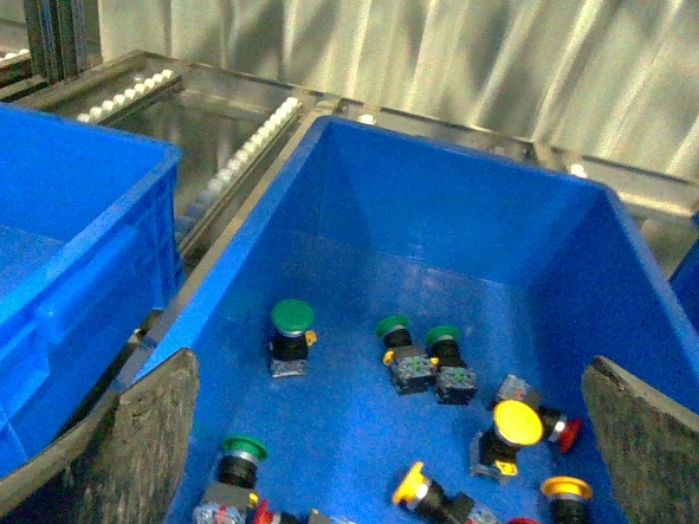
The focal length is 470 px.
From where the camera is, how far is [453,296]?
610 mm

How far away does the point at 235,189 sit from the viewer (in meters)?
0.662

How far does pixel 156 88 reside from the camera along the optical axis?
3.106 feet

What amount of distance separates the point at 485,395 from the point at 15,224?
566mm

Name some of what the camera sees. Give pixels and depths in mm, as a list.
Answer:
- source crate [629, 245]: 465 mm
- box [73, 245]: 324 mm

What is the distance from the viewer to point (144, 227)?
1.344 ft

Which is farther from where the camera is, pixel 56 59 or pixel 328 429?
pixel 56 59

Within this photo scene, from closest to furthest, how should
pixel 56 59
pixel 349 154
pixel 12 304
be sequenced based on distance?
pixel 12 304
pixel 349 154
pixel 56 59

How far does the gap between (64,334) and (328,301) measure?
0.984 ft

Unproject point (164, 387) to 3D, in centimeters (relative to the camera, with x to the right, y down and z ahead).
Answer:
(-3.4, 2.3, 8.6)

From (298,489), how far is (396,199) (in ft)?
1.200

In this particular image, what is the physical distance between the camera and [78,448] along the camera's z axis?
0.068 metres

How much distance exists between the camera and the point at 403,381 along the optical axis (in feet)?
1.497

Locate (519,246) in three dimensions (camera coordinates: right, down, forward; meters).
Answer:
(0.220, -0.020, 0.610)

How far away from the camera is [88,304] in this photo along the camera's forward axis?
333 mm

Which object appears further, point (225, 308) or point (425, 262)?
point (425, 262)

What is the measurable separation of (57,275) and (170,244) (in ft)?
0.544

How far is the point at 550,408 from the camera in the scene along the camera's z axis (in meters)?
0.444
